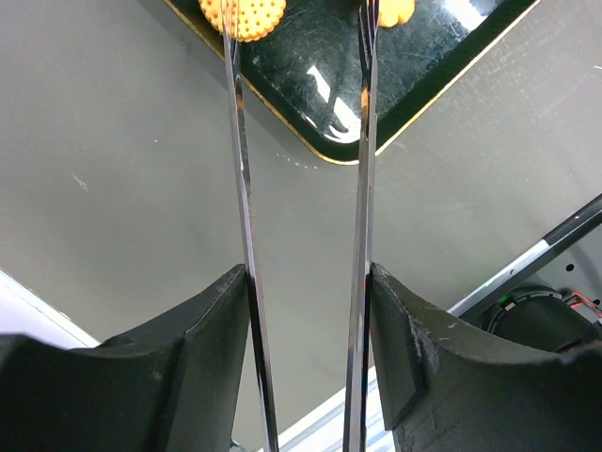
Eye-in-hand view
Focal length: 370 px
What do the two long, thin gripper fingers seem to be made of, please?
They seem to be made of shiny metal.
Please tell me the depth of the point at 527,276 as seen from the camera. Roughly is fine. Tell me briefly.
Around 27 cm.
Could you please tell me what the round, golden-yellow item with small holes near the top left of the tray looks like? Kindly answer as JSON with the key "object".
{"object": "round cookie or cracker"}
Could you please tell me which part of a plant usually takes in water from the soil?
The roots usually take in water from the soil.
how about the point at 106,335, is it farther than 12 cm from the camera
Yes
please estimate depth for the round cookie located at 254,13
Roughly is fine. Tell me briefly.
20 cm.
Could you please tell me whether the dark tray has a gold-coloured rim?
Yes, the dark tray has a gold-coloured rim.
